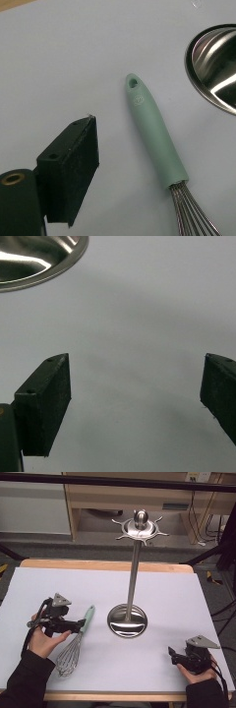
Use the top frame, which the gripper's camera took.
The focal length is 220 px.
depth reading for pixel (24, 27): 30.2 cm
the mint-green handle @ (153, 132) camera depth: 18.6 cm
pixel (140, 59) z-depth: 25.9 cm
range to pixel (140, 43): 27.2 cm
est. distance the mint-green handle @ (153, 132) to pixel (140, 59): 11.0 cm
